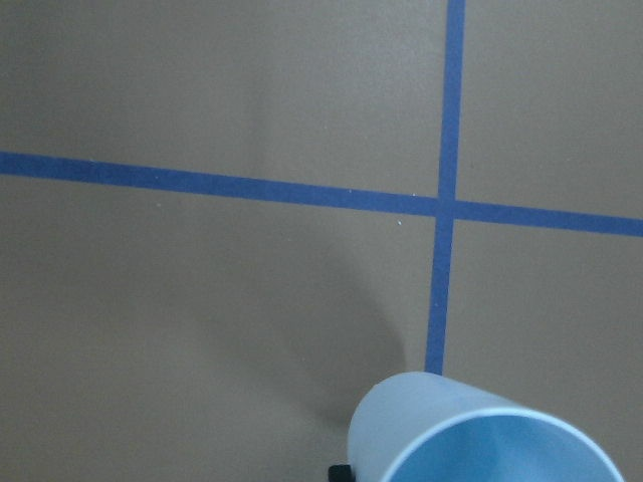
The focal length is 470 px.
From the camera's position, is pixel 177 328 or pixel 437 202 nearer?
pixel 177 328

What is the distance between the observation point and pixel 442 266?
0.243m

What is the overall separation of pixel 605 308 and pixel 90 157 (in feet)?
0.915

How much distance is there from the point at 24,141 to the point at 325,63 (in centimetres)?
14.2

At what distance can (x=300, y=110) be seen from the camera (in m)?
0.228

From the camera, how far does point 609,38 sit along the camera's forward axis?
262 millimetres

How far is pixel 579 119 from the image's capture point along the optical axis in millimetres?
258

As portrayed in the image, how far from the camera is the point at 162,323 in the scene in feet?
0.707

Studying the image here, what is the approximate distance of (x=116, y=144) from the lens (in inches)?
8.33

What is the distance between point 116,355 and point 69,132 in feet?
0.337

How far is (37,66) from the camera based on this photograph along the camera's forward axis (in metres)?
0.205

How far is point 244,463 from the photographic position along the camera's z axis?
223 mm

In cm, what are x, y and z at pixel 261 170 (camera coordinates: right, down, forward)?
(-2.9, -3.5, 22.4)

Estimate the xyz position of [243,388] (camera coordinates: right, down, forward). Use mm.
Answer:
(-37, 69, 223)

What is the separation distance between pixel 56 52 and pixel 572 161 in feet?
0.867

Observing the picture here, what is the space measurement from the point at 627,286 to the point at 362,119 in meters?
0.179

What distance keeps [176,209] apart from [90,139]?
0.159 ft

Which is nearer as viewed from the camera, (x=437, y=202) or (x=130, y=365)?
(x=130, y=365)

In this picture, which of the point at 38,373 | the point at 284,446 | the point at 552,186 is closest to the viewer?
the point at 38,373

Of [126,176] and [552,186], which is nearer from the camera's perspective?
[126,176]

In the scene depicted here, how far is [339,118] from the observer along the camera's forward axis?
0.760 ft

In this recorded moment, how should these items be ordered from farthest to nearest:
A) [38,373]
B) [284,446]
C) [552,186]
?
[552,186], [284,446], [38,373]

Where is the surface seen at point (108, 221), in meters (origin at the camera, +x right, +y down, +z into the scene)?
(-0.097, -0.010, 0.211)
